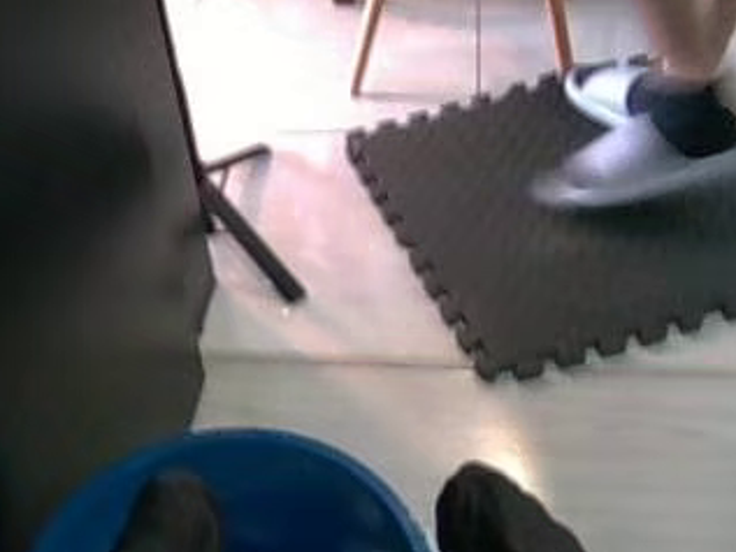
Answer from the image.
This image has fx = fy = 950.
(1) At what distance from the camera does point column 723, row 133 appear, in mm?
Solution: That's 1342 millimetres.
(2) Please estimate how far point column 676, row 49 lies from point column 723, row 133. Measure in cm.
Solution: Close to 13.5 centimetres.
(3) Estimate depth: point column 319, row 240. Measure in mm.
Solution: Point column 319, row 240 sits about 1288 millimetres away.
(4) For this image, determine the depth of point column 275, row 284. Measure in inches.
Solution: Looks like 47.5 inches.
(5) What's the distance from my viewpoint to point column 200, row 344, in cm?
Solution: About 113.9 centimetres.
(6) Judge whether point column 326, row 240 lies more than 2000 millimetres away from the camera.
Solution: No
